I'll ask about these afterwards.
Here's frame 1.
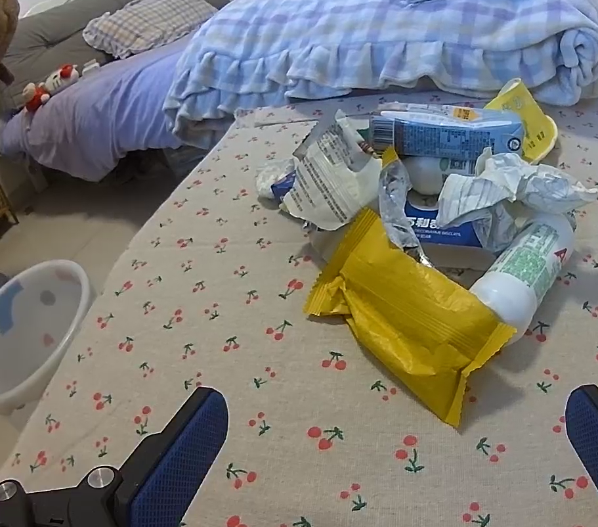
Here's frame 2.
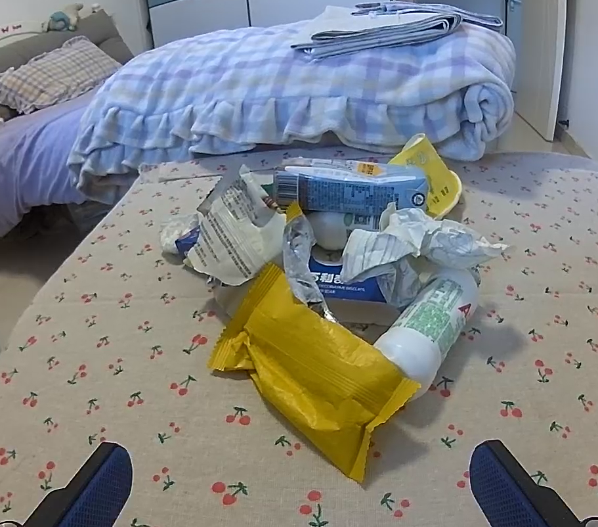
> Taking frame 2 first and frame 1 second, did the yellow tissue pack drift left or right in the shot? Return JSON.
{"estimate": "right"}
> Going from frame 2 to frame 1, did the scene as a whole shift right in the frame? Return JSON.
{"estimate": "yes"}
